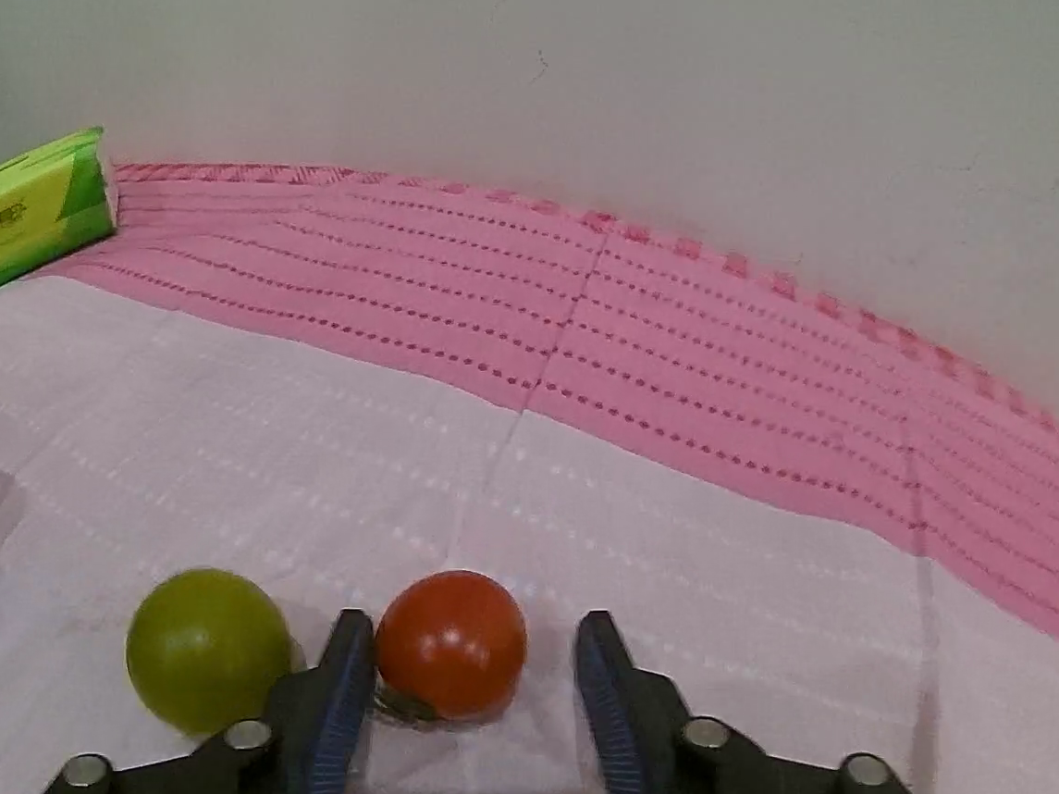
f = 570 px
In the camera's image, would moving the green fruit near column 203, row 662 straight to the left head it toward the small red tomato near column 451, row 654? No
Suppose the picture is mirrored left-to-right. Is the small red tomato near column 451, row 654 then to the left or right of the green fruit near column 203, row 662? Left
